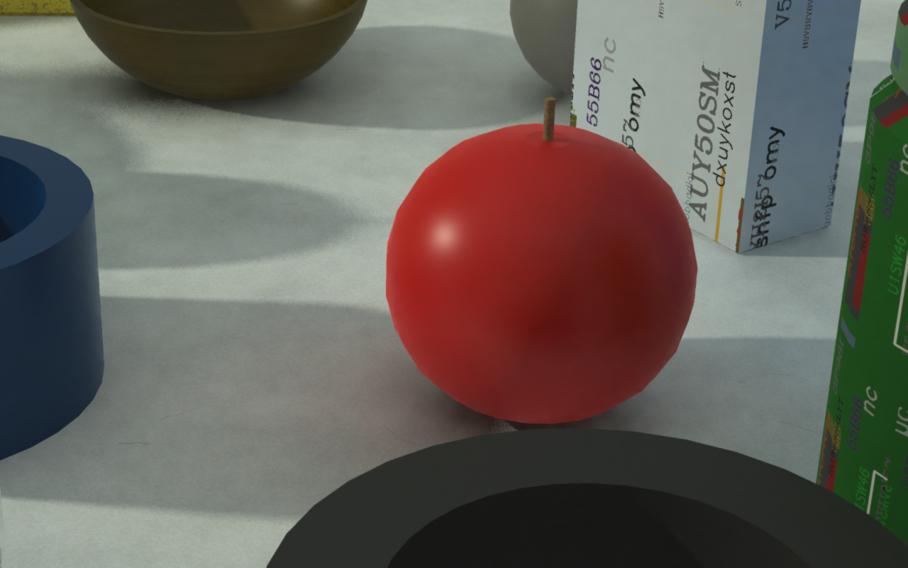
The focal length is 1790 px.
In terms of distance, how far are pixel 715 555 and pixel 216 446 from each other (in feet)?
0.477

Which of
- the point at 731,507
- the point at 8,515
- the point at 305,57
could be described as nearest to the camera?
the point at 731,507

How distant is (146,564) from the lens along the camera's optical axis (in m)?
0.383

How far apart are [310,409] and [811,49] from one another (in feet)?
0.605

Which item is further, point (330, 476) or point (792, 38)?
point (792, 38)

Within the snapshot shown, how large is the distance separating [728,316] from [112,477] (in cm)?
17.9

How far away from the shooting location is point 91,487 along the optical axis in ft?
1.343

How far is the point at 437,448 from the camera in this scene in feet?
1.107

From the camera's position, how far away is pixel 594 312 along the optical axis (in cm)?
40.2

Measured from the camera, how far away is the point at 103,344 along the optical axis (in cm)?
47.1

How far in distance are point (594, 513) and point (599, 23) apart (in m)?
0.262

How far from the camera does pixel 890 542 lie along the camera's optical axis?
0.314 metres

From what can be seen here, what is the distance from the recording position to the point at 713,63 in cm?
52.2

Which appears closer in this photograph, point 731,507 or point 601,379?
point 731,507

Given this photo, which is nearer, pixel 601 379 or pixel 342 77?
pixel 601 379

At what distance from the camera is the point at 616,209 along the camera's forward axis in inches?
16.02

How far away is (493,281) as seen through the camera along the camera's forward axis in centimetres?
40.1

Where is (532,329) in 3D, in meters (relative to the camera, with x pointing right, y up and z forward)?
(0.018, -0.010, 0.402)

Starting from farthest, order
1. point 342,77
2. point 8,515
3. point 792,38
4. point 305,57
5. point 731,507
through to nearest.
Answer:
point 342,77 > point 305,57 > point 792,38 > point 8,515 > point 731,507

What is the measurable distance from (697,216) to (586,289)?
0.495 ft

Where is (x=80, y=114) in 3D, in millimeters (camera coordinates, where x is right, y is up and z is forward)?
(-129, 58, 619)

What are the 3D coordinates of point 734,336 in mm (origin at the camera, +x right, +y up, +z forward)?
(76, -14, 486)

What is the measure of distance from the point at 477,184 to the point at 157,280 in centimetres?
13.2
